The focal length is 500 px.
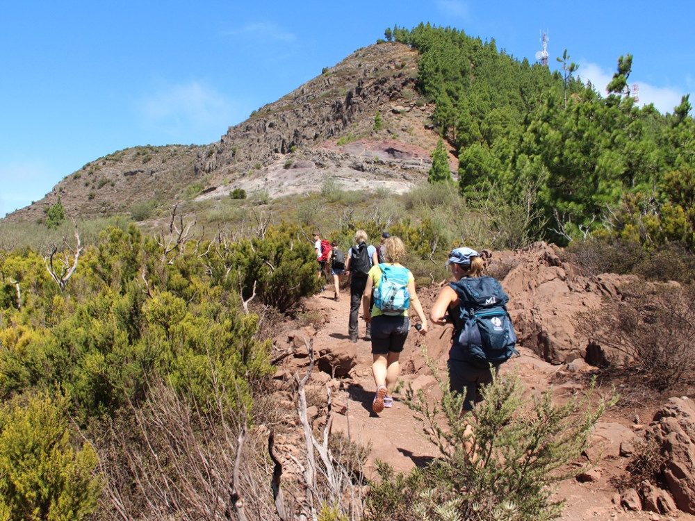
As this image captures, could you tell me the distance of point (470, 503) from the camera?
2270 mm

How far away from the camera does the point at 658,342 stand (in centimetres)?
427

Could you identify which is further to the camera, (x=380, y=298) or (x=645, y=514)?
(x=380, y=298)

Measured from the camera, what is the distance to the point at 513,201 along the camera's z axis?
15.3 meters

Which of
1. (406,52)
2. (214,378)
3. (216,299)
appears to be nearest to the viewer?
(214,378)

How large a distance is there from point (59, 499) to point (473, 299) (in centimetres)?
248

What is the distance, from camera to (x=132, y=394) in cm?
335

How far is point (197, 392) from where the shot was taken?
3.28 meters

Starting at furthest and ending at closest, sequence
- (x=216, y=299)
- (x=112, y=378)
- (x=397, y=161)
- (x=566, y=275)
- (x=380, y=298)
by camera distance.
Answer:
(x=397, y=161), (x=566, y=275), (x=216, y=299), (x=380, y=298), (x=112, y=378)

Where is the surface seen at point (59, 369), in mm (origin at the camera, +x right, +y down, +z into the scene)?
(-2045, 772, 3549)

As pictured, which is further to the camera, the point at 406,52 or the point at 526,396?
the point at 406,52

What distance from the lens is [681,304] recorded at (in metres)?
4.71

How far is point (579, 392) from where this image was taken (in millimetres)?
4418

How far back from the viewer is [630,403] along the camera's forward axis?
407 cm

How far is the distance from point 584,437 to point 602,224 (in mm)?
12479

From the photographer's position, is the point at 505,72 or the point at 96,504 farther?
the point at 505,72

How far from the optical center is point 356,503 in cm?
218

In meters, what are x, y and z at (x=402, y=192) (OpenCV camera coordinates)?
(4.17, -5.11, 37.69)

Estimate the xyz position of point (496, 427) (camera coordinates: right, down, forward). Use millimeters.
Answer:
(680, 763, 2281)

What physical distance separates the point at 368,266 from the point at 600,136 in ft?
36.3

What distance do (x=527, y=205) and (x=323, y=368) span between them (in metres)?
9.79

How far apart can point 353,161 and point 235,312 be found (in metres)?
45.0

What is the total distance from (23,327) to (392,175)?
4238cm
